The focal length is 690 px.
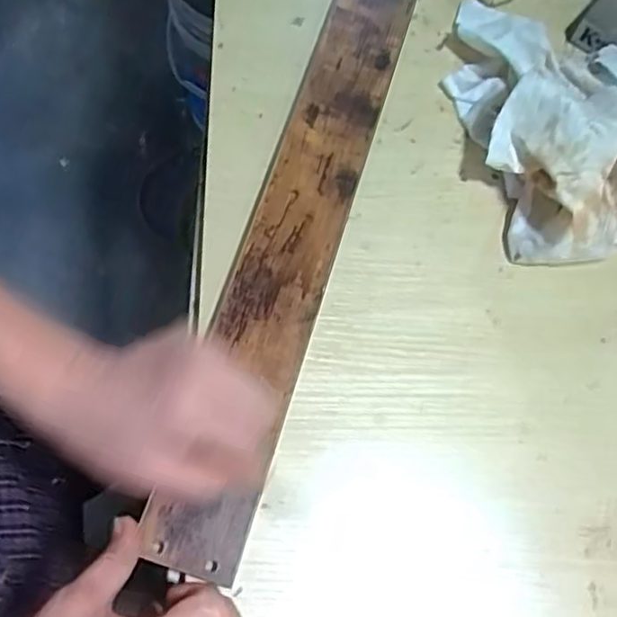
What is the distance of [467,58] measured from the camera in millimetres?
543

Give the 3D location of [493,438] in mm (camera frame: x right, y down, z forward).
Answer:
(116, 82, 441)

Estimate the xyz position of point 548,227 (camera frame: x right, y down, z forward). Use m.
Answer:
(0.161, -0.055, 0.472)

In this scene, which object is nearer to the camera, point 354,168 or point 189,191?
point 354,168

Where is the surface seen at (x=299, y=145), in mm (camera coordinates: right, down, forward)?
(-6, -116, 491)

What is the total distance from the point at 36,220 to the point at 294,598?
1.235 meters

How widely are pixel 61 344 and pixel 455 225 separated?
0.916ft

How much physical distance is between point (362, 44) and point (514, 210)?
0.171m

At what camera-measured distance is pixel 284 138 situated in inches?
19.54

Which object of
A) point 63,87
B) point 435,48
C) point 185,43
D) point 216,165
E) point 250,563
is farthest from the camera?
point 63,87

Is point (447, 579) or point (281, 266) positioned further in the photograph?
point (281, 266)

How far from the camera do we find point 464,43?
0.539m

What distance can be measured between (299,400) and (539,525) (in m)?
0.163

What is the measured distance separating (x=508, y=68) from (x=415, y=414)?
0.266 metres

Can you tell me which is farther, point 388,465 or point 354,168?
point 354,168

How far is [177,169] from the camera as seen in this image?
57.27 inches

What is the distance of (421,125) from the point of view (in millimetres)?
523

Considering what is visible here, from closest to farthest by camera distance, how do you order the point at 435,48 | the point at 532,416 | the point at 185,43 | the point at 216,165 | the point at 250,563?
the point at 250,563
the point at 532,416
the point at 216,165
the point at 435,48
the point at 185,43

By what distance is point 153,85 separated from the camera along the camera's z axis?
1.551 meters

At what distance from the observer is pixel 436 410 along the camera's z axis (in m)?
0.444

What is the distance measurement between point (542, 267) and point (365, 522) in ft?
0.697

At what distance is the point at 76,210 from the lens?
1.454 metres

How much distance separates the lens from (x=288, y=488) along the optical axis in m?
0.417
